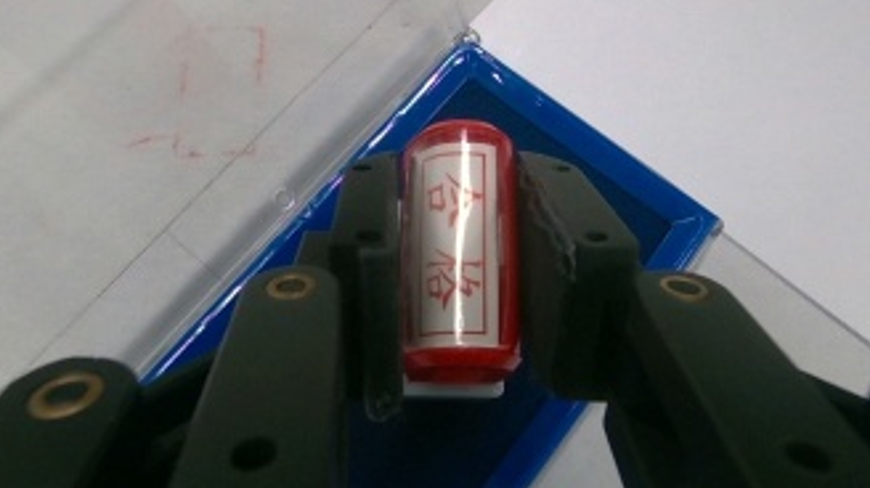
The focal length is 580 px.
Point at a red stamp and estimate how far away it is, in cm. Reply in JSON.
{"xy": [460, 258], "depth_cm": 10.3}
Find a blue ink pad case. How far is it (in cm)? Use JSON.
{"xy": [637, 200], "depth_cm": 14.9}
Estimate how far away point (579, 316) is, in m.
0.085
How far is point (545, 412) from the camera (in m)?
0.133
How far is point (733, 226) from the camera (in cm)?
16.2
